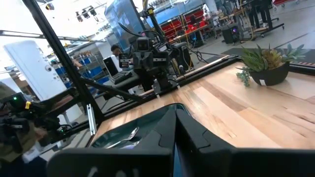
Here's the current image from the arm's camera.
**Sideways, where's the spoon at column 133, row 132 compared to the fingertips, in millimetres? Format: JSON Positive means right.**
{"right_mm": -90}

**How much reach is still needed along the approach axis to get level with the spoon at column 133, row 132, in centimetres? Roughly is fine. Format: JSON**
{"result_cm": 33}

